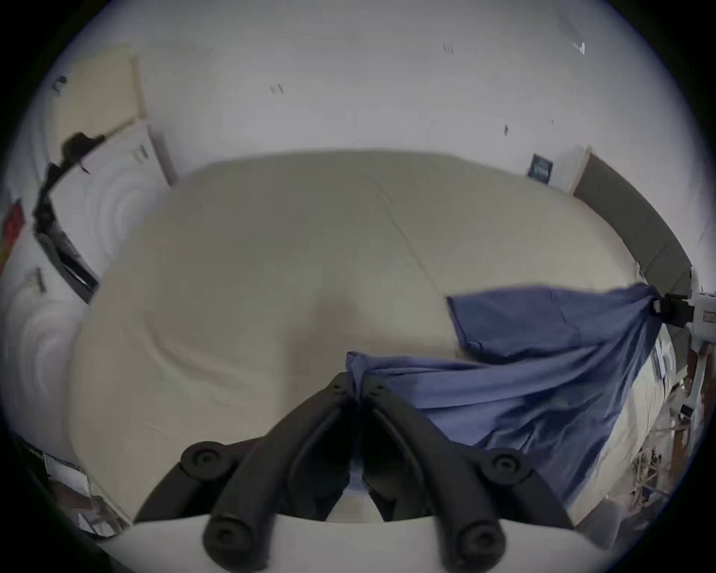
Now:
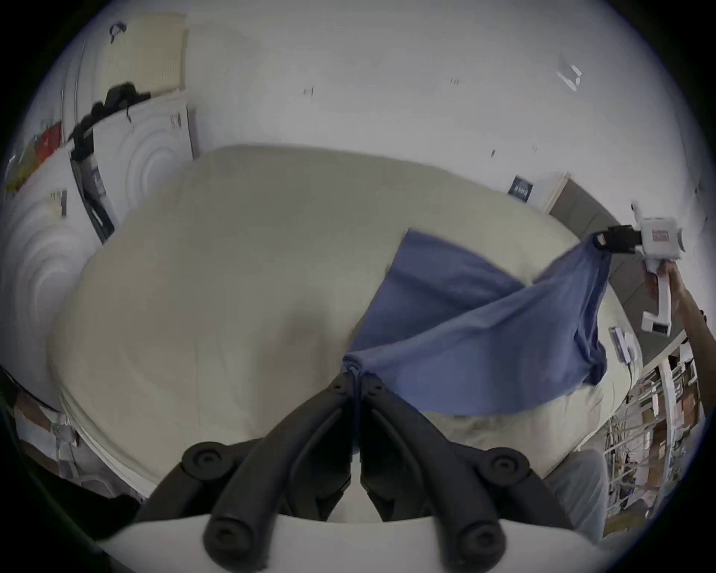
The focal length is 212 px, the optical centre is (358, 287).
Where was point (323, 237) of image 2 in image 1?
[290, 307]
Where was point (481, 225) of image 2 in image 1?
[510, 234]
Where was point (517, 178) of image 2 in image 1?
[535, 156]
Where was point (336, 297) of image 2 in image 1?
hidden
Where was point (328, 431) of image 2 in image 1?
on the gripper
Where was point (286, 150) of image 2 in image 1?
[263, 161]
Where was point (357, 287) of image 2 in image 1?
hidden
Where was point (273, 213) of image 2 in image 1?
[231, 272]
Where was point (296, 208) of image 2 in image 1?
[259, 258]
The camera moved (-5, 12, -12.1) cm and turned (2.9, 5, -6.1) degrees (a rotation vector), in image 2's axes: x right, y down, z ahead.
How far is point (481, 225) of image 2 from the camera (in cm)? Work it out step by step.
In image 1: (510, 234)
Lens distortion: too large to triangulate
Depth by eye ~ 54.3 cm
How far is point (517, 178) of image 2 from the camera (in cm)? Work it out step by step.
In image 1: (535, 156)
Lens distortion: too large to triangulate
Depth by eye ~ 91.6 cm
